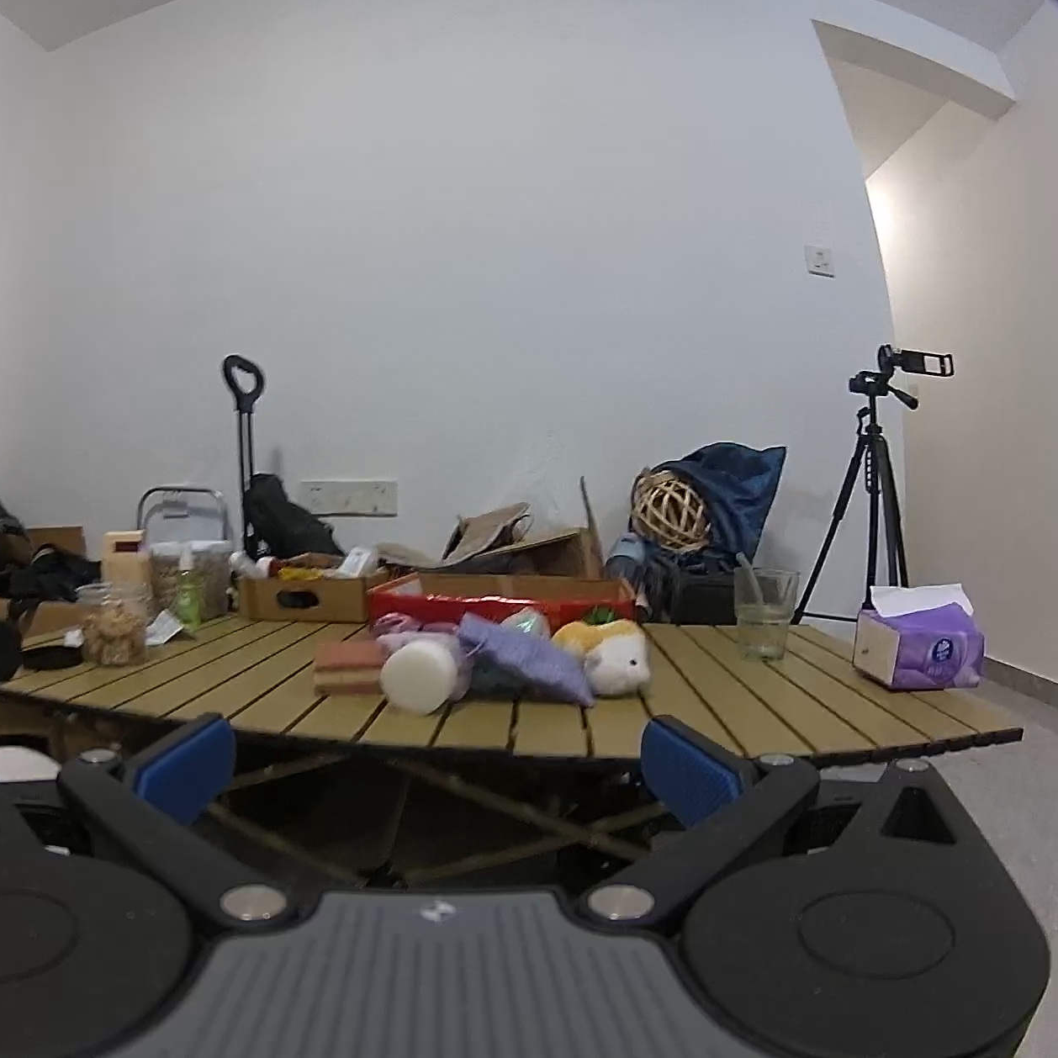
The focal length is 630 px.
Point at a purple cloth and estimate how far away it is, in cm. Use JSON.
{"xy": [544, 664], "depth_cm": 55.8}
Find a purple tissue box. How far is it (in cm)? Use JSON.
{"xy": [927, 649], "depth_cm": 49.6}
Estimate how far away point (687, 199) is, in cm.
138.5
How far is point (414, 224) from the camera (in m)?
1.493
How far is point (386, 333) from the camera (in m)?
1.529
